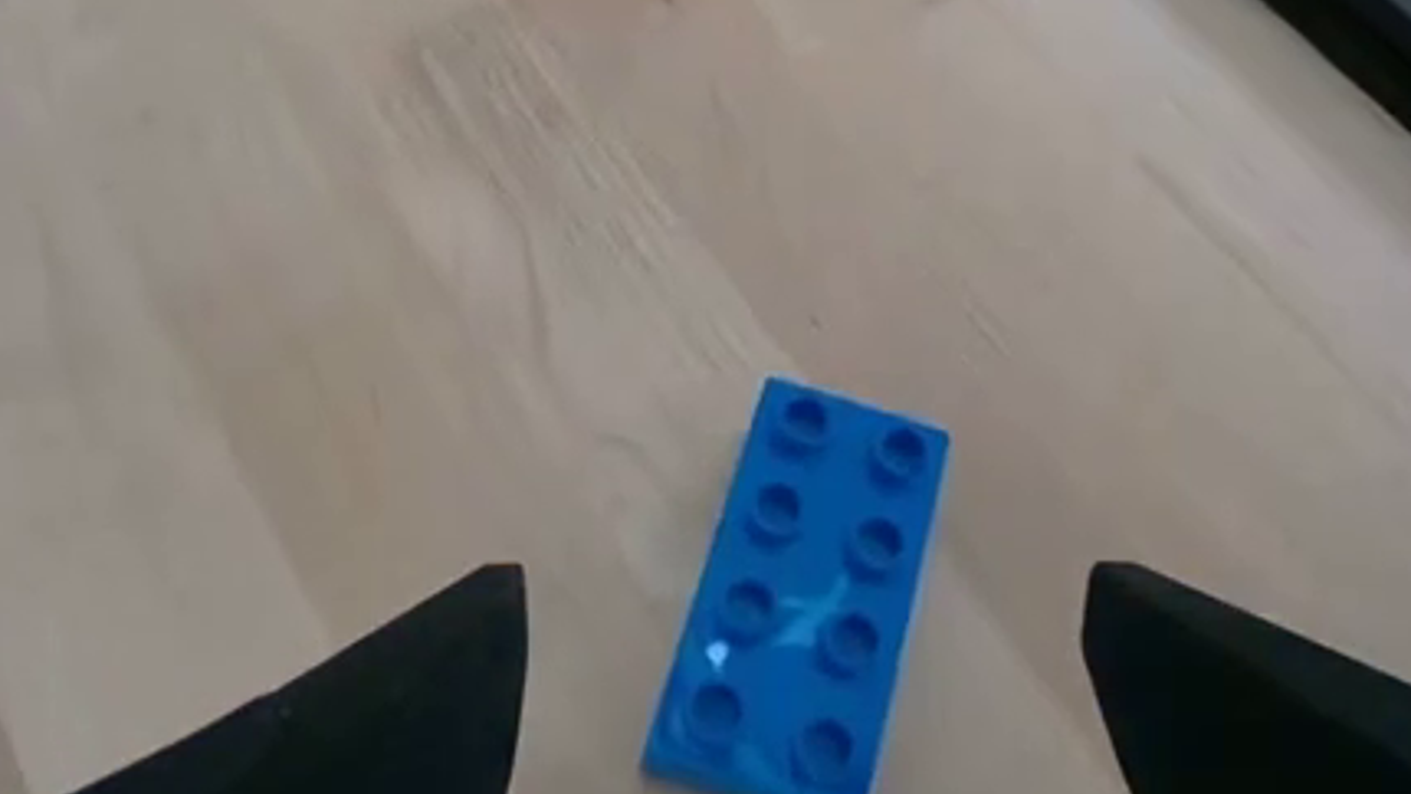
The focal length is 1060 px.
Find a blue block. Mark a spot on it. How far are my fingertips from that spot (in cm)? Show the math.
Where the fingertips would meet: at (806, 604), depth ≈ 10.9 cm
Blue block: at (799, 598), depth ≈ 15.7 cm
Ahead = object depth - fingertip depth = 15.7 - 10.9 = 4.8 cm
Right of the fingertips ≈ 0.4 cm
Down from the fingertips ≈ 0.7 cm
Distance = sqrt(ahead^2 + right^2 + down^2) = sqrt(4.8^2 + 0.4^2 + 0.7^2) = 4.9 cm
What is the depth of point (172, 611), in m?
0.166
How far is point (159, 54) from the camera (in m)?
0.215
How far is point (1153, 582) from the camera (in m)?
0.098
